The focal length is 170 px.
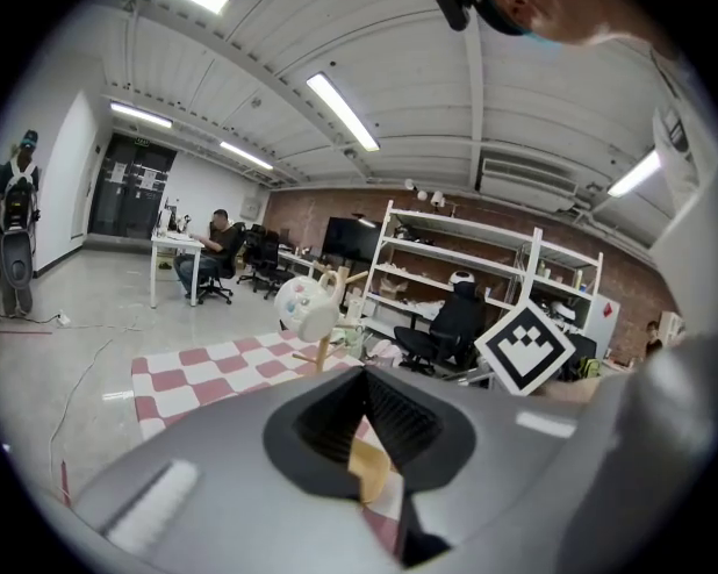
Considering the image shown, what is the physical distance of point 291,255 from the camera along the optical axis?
3631 mm

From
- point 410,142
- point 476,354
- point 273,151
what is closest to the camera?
point 476,354

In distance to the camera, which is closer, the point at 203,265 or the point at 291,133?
the point at 203,265

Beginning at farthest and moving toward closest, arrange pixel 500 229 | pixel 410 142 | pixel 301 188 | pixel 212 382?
pixel 301 188 → pixel 410 142 → pixel 500 229 → pixel 212 382

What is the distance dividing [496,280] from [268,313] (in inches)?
131.71

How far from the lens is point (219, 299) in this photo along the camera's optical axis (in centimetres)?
210.7

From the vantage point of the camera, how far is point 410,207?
287.0cm

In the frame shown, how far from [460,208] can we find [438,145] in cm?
105.2

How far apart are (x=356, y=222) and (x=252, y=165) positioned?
3380 mm

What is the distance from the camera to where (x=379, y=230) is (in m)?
2.715

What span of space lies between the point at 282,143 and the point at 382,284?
10.906 ft

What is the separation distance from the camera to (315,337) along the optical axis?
11.89 inches

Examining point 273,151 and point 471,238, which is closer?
point 471,238

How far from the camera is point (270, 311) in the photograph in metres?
2.343

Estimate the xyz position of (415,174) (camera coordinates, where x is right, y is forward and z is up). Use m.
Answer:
(1.046, 2.835, 2.077)

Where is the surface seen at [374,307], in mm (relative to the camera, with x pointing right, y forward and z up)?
(278, 3080, -361)

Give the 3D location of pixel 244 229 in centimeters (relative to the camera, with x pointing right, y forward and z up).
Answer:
(-166.0, 221.1, 83.1)

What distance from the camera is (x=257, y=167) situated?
11.805 feet

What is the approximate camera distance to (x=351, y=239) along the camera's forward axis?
2943 millimetres

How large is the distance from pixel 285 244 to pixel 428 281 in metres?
3.354

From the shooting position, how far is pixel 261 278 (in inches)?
134.36

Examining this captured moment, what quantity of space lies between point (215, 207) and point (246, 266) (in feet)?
6.294

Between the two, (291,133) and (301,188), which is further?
(301,188)
